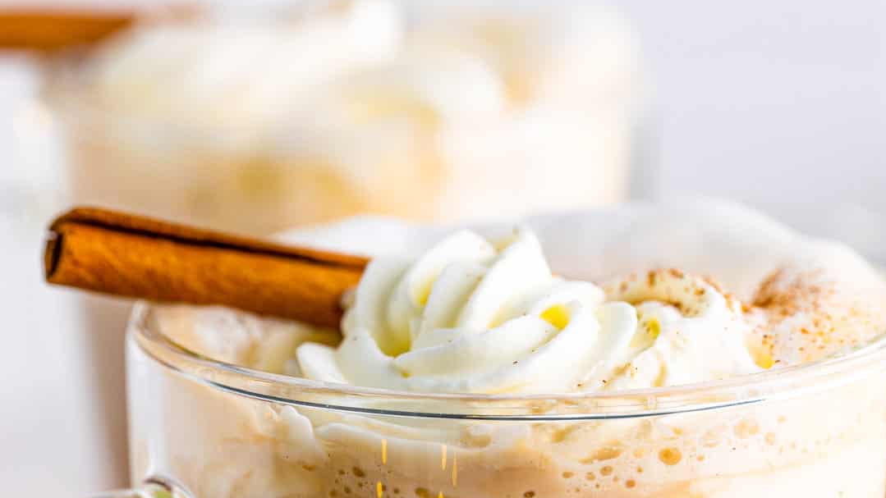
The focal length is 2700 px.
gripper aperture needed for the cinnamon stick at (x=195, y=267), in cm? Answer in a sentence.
The cinnamon stick at (x=195, y=267) has a width of 0.8 cm.
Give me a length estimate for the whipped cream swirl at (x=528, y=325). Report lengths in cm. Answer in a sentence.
The longest measurement of the whipped cream swirl at (x=528, y=325) is around 4.8 cm.
